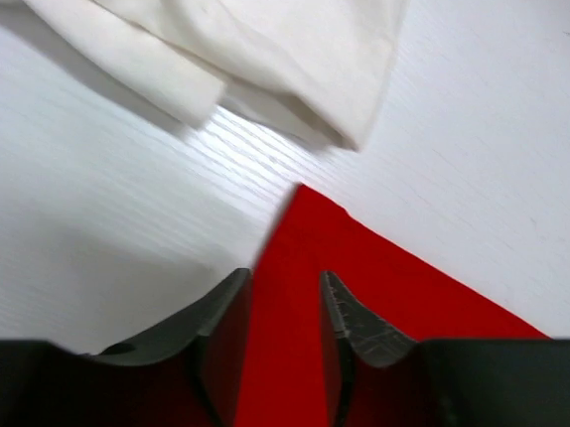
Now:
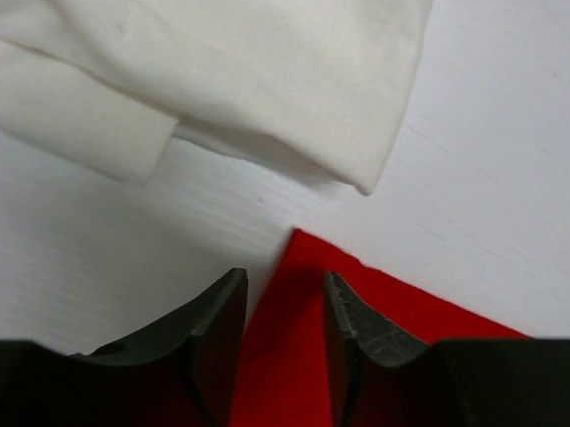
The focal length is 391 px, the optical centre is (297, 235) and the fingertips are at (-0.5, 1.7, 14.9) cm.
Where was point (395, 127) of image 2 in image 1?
[378, 104]
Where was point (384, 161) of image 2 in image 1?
[370, 125]
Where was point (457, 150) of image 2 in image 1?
[418, 134]
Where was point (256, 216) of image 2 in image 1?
[269, 175]
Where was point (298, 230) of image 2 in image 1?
[302, 186]
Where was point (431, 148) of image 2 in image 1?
[400, 130]
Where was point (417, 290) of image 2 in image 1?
[390, 243]
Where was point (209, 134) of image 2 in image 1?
[243, 102]
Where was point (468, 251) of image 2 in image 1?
[427, 215]
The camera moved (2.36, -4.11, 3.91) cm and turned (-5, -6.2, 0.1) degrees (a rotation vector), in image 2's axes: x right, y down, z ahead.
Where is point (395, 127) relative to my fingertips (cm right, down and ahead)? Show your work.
In image 1: (378, 104)
Lens distortion: small
With the camera's turn undone = (378, 104) rotated by (5, 6.2, -0.1) degrees = (427, 60)
Disparity in y = 60 - 127 = -67 px
Pixels from centre = 60 - 235 = -175 px
Depth = (focal length * move down - pixels from centre * move ahead) / disparity = (391 * (-4.11) - (-175) * 3.91) / (-67) = (-1607.01 - (-684.25)) / (-67) = -922.76 / (-67) = 13.8 cm
Right of the camera = (x - centre x) * depth / focal length = (395 - 297) * 13.8 / 391 = 3.5 cm
Down from the camera = (y - centre y) * depth / focal length = (127 - 235) * 13.8 / 391 = -3.8 cm
Offset = (right, down, depth) - fingertips = (3.5, -3.8, 13.8) - (-0.5, 1.7, 14.9) = (4.0, -5.5, -1.1) cm
If I closed now, would that point be between the fingertips? no
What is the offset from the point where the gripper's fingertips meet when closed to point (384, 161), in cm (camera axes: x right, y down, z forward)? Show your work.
In image 1: (370, 125)
Lens distortion: small
With the camera's turn undone = (370, 125) rotated by (5, 6.2, -0.1) degrees = (418, 83)
Disparity in y = 83 - 161 = -78 px
Pixels from centre = 83 - 235 = -152 px
Depth = (focal length * move down - pixels from centre * move ahead) / disparity = (391 * (-4.11) - (-152) * 3.91) / (-78) = (-1607.01 - (-594.32)) / (-78) = -1012.69 / (-78) = 13.0 cm
Right of the camera = (x - centre x) * depth / focal length = (384 - 297) * 13.0 / 391 = 2.9 cm
Down from the camera = (y - centre y) * depth / focal length = (161 - 235) * 13.0 / 391 = -2.5 cm
Offset = (right, down, depth) - fingertips = (2.9, -2.5, 13.0) - (-0.5, 1.7, 14.9) = (3.4, -4.2, -1.9) cm
If I closed now, would that point be between the fingertips? no
